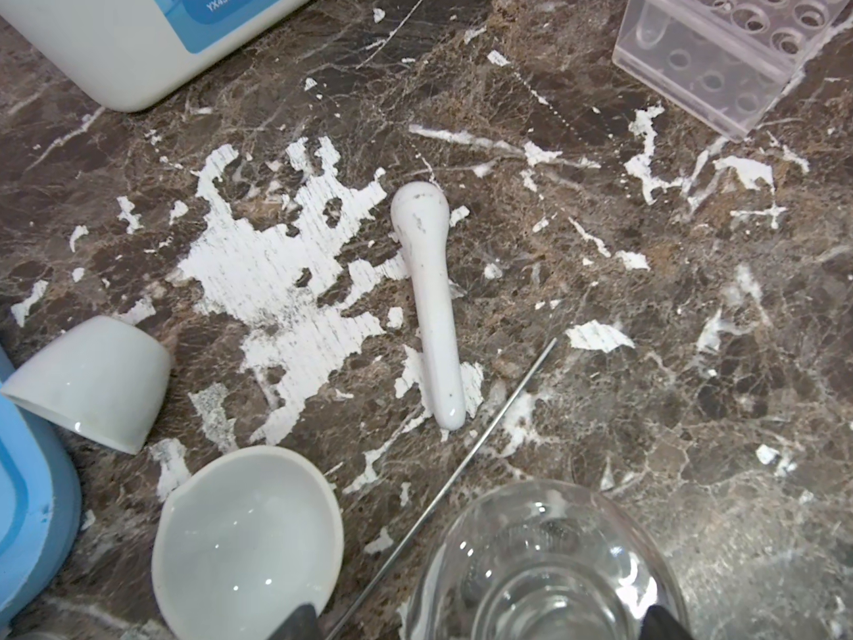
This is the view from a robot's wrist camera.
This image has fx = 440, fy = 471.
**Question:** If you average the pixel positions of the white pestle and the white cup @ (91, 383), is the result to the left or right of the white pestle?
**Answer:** left

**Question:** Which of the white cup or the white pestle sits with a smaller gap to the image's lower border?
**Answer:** the white cup

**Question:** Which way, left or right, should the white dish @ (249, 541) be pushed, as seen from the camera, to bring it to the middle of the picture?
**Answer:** right

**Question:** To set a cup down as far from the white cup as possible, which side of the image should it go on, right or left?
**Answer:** right

